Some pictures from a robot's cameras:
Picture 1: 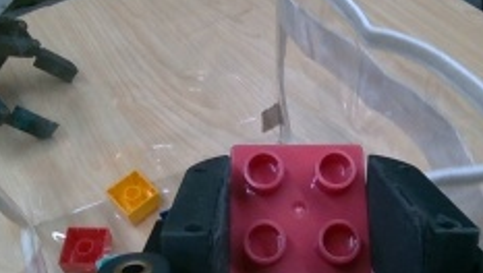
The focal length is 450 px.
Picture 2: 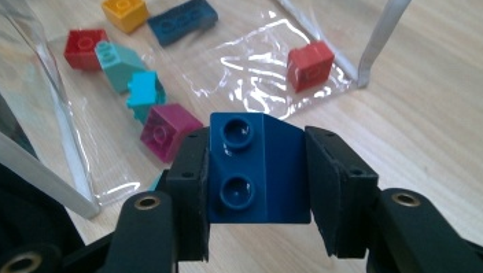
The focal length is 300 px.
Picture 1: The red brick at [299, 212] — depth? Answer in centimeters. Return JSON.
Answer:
{"value_cm": 10.5}
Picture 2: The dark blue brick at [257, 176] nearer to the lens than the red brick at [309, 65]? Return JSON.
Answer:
{"value": true}
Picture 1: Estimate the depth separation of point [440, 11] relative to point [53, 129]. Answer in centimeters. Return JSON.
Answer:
{"value_cm": 10.7}
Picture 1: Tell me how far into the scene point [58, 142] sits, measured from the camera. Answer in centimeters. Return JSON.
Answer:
{"value_cm": 43.5}
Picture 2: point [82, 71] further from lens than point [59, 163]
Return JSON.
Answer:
{"value": true}
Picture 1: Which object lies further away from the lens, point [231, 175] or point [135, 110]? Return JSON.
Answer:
{"value": "point [135, 110]"}
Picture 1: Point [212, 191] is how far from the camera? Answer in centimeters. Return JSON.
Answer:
{"value_cm": 8.7}
